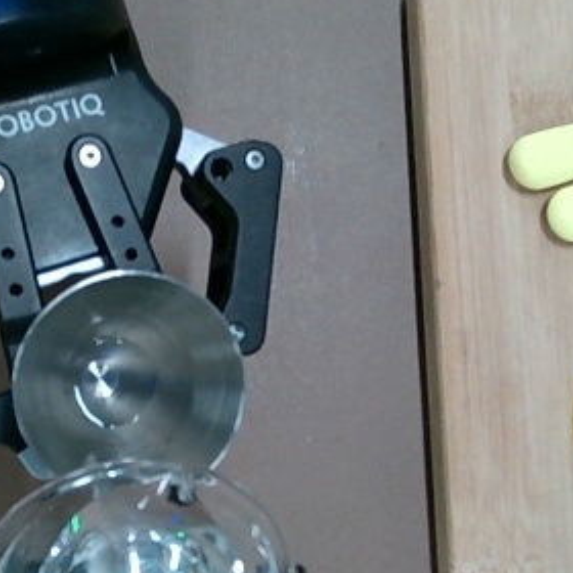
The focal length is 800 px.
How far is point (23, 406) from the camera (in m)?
0.148
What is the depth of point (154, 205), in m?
0.182
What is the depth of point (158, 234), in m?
0.313
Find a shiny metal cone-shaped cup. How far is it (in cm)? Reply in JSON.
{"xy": [127, 373], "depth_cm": 16.2}
